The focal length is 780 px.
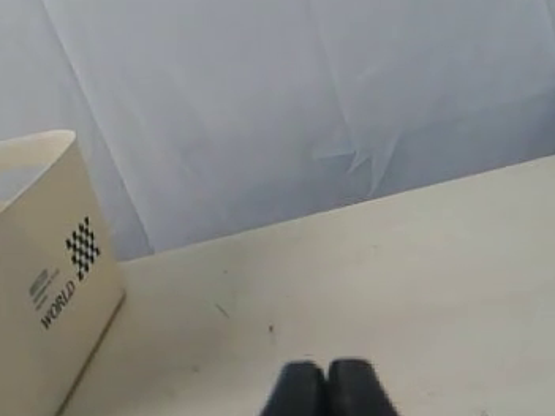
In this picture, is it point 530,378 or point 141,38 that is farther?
point 141,38

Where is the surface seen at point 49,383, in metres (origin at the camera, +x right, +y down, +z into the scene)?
(-0.148, 0.114, 0.520)

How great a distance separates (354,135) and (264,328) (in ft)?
0.99

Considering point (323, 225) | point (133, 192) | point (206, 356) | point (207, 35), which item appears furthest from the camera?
point (133, 192)

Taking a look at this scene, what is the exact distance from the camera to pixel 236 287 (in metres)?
0.62

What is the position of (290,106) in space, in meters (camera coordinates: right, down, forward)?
(0.013, -0.102, 0.786)

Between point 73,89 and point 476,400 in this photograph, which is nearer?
point 476,400

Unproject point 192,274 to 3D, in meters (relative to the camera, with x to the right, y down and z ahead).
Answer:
(-0.072, 0.056, 0.667)

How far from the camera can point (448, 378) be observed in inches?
17.54

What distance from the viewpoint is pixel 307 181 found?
2.690ft

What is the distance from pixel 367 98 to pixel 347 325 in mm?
316

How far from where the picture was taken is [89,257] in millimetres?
603

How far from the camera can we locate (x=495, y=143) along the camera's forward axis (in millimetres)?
789

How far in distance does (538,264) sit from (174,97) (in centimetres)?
41.6

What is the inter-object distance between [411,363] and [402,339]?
0.03 metres

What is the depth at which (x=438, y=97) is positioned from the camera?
0.77 metres

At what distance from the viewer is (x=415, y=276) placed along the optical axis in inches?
22.01

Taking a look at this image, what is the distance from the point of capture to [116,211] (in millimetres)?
857

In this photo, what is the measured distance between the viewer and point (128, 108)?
0.80m

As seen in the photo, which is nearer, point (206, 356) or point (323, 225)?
point (206, 356)

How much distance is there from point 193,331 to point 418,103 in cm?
34.3

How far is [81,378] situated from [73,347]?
0.03 m

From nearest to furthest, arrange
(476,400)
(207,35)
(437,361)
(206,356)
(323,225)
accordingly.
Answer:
(476,400) < (437,361) < (206,356) < (323,225) < (207,35)
